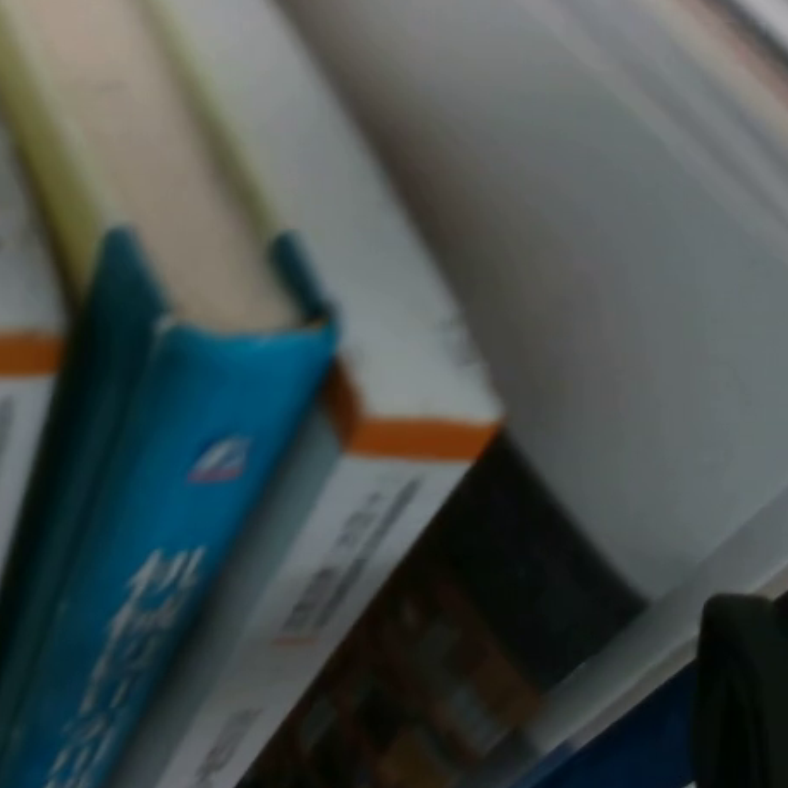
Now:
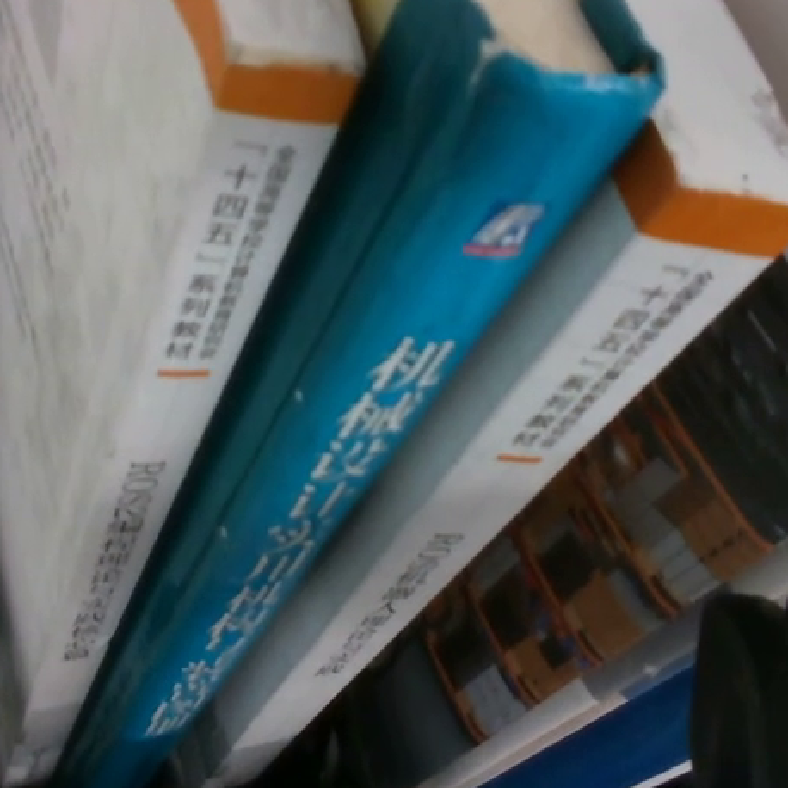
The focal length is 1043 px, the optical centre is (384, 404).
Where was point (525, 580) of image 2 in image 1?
[344, 735]
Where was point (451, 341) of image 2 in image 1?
[202, 546]
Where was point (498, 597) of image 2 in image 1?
[324, 752]
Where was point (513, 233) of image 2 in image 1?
[231, 459]
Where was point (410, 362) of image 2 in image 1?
[164, 569]
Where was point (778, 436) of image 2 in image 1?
[534, 596]
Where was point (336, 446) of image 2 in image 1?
[110, 647]
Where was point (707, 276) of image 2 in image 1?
[418, 481]
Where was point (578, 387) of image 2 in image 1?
[331, 578]
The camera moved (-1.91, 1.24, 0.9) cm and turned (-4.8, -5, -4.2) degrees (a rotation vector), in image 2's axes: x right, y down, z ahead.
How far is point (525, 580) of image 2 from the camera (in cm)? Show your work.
In image 1: (344, 735)
Lens distortion: small
Without the rotation = (344, 735) rotated by (4.8, 5, 4.2) degrees = (414, 641)
Parallax in x = 414 − 525 = -111 px
Pixels from centre = 414 − 384 = 30 px
Depth = (focal length × move right − pixels from centre × move ahead) / parallax = (1043 × (-1.91) − 30 × 0.9) / (-111) = (-1992.13 − 27) / (-111) = -2019.13 / (-111) = 18.2 cm
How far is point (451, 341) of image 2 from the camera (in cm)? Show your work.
In image 1: (202, 546)
Lens distortion: small
Without the rotation = (202, 546) rotated by (4.8, 5, 4.2) degrees = (289, 447)
Parallax in x = 289 − 451 = -162 px
Pixels from centre = 289 − 384 = -95 px
Depth = (focal length × move right − pixels from centre × move ahead) / parallax = (1043 × (-1.91) − (-95) × 0.9) / (-162) = (-1992.13 − (-85.5)) / (-162) = -1906.63 / (-162) = 11.8 cm
